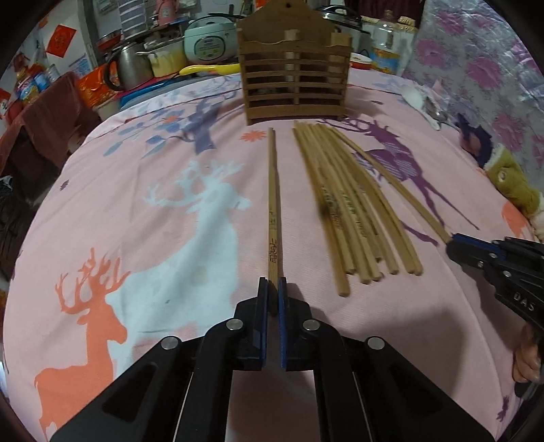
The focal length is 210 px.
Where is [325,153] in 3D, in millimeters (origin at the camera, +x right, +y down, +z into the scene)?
(56, -82, 207)

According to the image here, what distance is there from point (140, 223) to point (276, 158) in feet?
0.476

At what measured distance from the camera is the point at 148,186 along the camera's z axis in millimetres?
184

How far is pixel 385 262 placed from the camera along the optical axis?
5.36 inches

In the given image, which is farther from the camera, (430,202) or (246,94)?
(246,94)

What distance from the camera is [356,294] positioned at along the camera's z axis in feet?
0.407

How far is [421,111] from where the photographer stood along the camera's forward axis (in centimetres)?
32.4

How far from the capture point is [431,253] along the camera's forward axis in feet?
0.454

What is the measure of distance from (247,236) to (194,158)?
119mm

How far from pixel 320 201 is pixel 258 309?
11.0cm

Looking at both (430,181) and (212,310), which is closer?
(212,310)

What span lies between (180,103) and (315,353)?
45.3cm

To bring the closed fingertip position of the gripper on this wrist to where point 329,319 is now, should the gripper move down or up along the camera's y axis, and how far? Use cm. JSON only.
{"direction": "down", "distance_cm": 1.8}

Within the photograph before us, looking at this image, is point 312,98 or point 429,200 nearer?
point 429,200

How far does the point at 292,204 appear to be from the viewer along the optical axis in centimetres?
16.8

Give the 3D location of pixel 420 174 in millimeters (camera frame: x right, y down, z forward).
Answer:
(170, -66, 192)

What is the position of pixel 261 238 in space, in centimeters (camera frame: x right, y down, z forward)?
(-0.8, 0.5, 14.9)

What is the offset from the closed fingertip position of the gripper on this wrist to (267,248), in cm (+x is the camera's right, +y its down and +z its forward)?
(-0.4, -2.3, 1.4)

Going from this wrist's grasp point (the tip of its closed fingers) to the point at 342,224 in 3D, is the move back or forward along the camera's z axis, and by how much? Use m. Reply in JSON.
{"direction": "forward", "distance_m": 0.022}

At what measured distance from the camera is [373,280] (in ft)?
0.420

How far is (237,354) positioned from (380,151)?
0.249 m

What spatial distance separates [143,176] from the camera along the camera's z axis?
0.636ft

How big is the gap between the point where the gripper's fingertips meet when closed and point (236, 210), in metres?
0.068

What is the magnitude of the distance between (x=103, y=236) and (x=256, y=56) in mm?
257

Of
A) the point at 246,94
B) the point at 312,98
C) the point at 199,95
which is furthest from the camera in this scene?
the point at 199,95

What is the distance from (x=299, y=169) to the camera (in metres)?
0.193

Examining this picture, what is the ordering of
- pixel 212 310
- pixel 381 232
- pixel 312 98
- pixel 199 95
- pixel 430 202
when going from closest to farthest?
pixel 212 310 < pixel 381 232 < pixel 430 202 < pixel 312 98 < pixel 199 95
